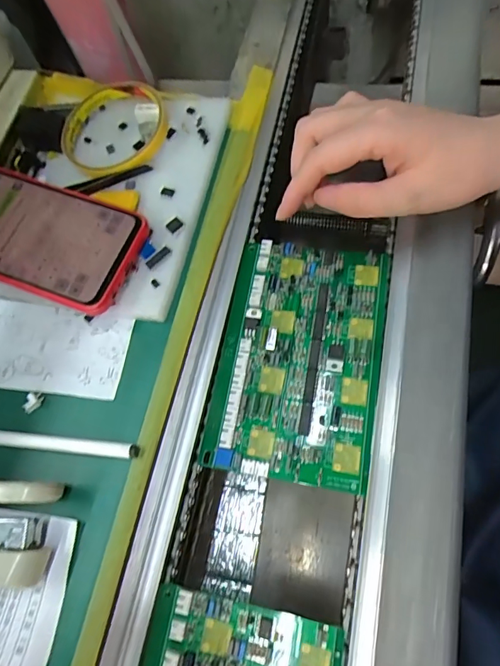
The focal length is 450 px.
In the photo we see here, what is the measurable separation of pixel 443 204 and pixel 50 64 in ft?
1.973

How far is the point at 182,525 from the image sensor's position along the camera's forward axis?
258 mm

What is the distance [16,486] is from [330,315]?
0.204m

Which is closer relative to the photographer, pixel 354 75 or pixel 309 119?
pixel 309 119

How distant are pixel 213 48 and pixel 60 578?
0.621 m

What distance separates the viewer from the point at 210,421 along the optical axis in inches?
10.88

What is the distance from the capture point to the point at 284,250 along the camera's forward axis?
12.21 inches

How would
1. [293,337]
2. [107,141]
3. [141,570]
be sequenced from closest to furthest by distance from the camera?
[141,570] < [293,337] < [107,141]

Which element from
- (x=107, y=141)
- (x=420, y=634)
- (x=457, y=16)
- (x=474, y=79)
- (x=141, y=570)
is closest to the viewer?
(x=420, y=634)

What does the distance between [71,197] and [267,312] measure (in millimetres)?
156

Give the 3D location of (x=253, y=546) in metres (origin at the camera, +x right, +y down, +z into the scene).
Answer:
(0.003, 0.160, 0.336)

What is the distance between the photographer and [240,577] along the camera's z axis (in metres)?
0.328

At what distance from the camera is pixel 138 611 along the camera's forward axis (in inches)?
9.06

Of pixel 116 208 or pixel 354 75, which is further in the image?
pixel 354 75

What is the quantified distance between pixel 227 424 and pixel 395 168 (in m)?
0.173

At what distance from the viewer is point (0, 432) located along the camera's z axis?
27.7 cm

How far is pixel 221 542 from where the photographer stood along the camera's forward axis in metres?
0.338

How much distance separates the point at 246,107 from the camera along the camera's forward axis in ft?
1.164

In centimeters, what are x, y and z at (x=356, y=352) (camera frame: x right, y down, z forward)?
(6.5, 1.2, 27.6)

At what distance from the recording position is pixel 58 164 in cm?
35.3

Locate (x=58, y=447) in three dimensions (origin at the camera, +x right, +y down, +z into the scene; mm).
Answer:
(-113, 67, 265)

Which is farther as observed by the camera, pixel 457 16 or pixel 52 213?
pixel 457 16

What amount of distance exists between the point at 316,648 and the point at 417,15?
47.2cm
